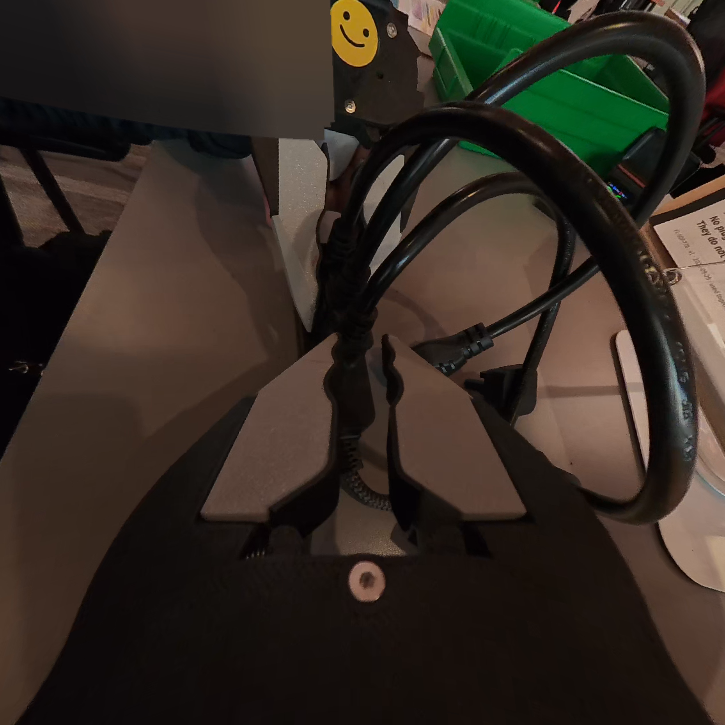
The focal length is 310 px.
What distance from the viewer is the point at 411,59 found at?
0.16 meters

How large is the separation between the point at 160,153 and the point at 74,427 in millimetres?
225

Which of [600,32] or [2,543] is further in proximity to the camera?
[2,543]

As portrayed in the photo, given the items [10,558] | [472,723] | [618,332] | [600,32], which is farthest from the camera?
[618,332]

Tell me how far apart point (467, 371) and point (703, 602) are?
223 mm

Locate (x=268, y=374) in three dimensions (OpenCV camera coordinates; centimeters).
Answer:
(-5.9, 0.7, 20.0)

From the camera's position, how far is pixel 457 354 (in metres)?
0.20

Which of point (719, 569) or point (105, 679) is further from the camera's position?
point (719, 569)

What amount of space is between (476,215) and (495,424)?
13.26 inches

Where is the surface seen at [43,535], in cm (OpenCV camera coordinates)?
(-13.9, 7.6, 13.8)

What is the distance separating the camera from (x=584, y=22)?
0.09 metres

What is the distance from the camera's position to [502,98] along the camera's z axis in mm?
92

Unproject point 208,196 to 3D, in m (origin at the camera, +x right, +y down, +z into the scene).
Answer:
(-0.122, -0.131, 0.252)

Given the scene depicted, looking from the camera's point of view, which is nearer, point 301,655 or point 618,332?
point 301,655

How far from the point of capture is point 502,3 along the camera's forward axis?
1.412 ft

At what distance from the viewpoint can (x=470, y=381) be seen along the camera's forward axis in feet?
0.77

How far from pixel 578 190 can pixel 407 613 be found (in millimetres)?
80

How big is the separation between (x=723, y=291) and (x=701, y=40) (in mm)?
2638

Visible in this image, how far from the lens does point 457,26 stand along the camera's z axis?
445 mm

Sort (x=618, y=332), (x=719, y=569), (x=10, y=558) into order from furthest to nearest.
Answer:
(x=618, y=332)
(x=719, y=569)
(x=10, y=558)

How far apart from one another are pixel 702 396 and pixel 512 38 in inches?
22.11

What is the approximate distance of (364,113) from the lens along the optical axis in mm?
160

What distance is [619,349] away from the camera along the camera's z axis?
0.31 metres
